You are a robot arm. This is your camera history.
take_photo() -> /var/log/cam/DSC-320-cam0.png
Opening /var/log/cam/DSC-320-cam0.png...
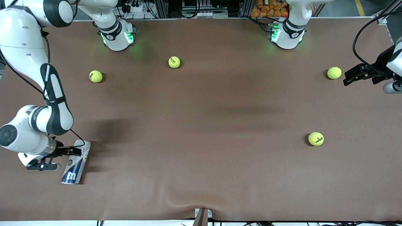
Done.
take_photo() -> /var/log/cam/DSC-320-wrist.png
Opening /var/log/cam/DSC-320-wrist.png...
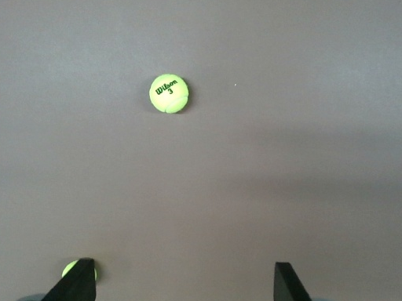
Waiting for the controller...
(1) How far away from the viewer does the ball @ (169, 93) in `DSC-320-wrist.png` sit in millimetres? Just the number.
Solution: 528
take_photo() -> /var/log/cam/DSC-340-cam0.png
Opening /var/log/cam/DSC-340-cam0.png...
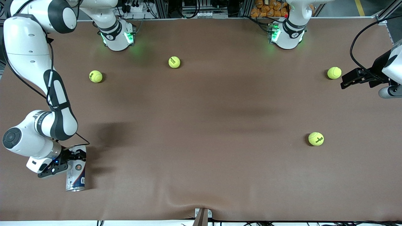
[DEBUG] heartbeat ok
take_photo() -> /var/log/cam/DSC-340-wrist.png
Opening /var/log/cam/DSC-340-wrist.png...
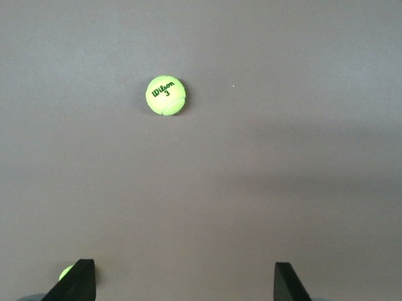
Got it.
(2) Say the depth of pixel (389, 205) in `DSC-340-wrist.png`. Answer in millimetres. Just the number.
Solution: 602
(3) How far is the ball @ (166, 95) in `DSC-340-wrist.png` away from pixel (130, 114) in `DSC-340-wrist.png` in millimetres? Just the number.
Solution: 104
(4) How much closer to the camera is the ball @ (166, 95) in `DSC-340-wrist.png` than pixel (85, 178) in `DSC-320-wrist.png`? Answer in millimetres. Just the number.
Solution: 101
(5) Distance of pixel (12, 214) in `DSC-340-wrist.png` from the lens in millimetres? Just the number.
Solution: 624
